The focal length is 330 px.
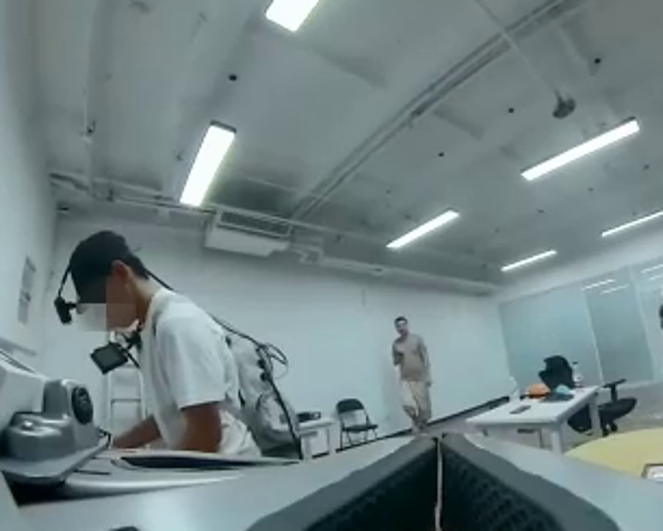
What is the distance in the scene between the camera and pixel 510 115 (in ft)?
10.32

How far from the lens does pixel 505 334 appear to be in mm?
6838

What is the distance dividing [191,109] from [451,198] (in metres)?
3.88

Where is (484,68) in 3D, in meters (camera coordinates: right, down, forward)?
(1.186, -1.712, 2.326)

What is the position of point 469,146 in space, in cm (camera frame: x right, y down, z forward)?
(165.5, -153.8, 373.1)

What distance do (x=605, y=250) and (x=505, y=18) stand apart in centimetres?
558.5

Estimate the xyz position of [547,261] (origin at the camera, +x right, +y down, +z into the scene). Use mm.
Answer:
(4778, -124, 6255)

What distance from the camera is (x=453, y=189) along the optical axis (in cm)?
478.1

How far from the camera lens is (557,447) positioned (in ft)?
4.30

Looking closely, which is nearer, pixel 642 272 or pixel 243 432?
pixel 243 432

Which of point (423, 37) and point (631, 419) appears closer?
point (423, 37)

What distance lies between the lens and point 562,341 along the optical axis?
18.458ft

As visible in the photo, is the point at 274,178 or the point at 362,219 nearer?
the point at 274,178

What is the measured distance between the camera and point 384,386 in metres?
5.23

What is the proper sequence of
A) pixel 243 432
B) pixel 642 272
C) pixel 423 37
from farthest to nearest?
pixel 642 272 > pixel 423 37 > pixel 243 432

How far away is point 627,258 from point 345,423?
6118 mm

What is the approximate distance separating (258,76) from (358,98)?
2.928 ft

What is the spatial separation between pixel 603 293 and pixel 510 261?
93.09 inches

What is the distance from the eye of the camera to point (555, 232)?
6.04 metres

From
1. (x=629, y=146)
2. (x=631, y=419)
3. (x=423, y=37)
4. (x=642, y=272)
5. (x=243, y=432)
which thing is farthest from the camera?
(x=642, y=272)

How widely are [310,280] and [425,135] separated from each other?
281.5 centimetres

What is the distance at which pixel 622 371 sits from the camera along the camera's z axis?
14.477 ft

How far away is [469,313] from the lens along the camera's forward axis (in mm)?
6745
